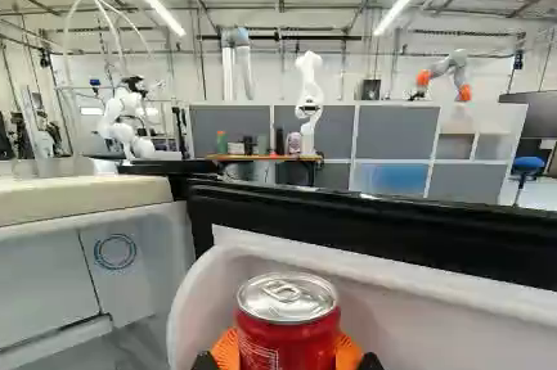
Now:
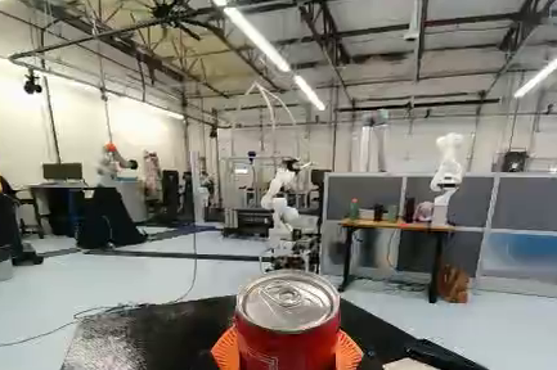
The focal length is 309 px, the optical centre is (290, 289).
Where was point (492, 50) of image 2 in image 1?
out of view
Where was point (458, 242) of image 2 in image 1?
[328, 173]
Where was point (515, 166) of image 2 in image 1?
[372, 95]
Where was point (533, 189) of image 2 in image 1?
[388, 118]
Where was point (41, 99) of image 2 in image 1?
out of view
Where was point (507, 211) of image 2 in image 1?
[368, 140]
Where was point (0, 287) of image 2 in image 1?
out of view
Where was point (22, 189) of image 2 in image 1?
out of view
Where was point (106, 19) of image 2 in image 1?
out of view
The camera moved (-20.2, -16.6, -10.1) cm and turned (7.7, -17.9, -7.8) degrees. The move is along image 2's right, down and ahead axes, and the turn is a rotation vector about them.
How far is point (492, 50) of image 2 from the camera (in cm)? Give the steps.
In image 1: out of view, so can't triangulate
Depth ≈ 658.7 cm
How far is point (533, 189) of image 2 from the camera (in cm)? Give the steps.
In image 1: (388, 118)
Lens distortion: small
With the camera's turn undone = (388, 118) rotated by (-7.7, 17.9, 7.8) degrees = (523, 168)
Parallax in y = 168 - 189 = -21 px
Pixels from centre = 168 - 289 = -121 px
Depth = (focal length * move down - pixels from centre * move ahead) / parallax = (309 * (-16.6) - (-121) * (-10.1)) / (-21) = (-5129.4 - 1222.1) / (-21) = -6351.5 / (-21) = 302.5 cm
